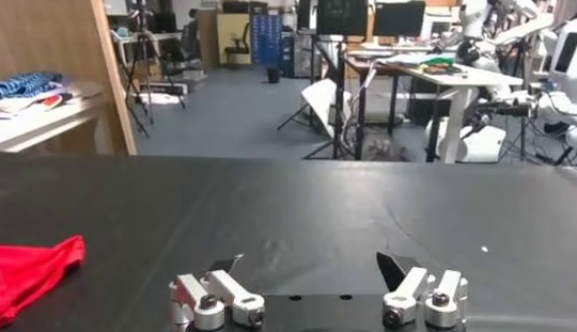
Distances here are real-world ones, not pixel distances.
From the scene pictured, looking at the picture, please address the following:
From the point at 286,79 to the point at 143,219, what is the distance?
5669mm

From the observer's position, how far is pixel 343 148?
2.560m

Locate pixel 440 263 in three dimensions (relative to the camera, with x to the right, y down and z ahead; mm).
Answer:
(162, 103, 365)

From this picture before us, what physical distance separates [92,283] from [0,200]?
0.276 m

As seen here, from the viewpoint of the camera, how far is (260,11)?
6.624 metres

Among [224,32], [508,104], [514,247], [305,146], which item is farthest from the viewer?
[224,32]

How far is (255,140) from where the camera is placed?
317.5 cm

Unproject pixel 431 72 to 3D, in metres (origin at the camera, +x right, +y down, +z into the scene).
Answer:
(0.629, -0.414, 1.546)

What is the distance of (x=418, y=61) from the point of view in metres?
1.679

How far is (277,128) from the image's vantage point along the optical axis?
11.482ft

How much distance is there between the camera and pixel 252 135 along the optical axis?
3.336 metres

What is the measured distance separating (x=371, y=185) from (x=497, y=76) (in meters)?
1.332

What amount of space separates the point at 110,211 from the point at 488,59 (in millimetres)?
2455

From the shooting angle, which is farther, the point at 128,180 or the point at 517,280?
the point at 128,180

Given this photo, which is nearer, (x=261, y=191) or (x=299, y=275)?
(x=299, y=275)

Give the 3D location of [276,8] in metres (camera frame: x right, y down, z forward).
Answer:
(-0.228, -2.968, 6.706)

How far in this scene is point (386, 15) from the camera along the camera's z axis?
11.537 ft

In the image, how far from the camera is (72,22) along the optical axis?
1.341 meters

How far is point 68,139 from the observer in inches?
47.74

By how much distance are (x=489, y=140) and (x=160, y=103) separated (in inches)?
143.57

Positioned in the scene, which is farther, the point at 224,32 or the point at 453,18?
the point at 224,32

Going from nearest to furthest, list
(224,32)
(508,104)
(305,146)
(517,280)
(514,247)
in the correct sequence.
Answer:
1. (517,280)
2. (514,247)
3. (508,104)
4. (305,146)
5. (224,32)

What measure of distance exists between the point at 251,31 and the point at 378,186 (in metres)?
6.732
